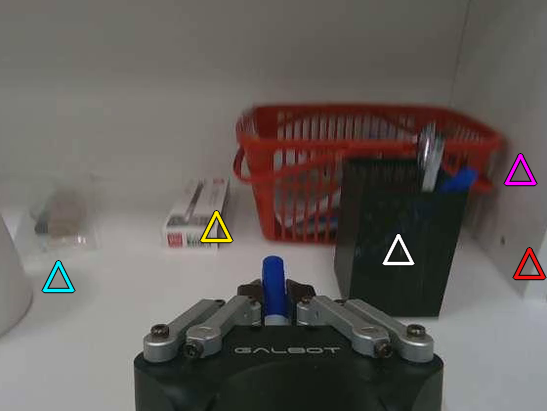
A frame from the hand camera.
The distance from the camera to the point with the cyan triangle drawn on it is 344 mm.
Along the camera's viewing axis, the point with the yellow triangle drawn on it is 387 mm out.
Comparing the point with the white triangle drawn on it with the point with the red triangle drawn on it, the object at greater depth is the point with the red triangle drawn on it.
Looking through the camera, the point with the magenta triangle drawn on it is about 335 mm away.
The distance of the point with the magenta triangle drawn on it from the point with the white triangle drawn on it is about 151 mm.
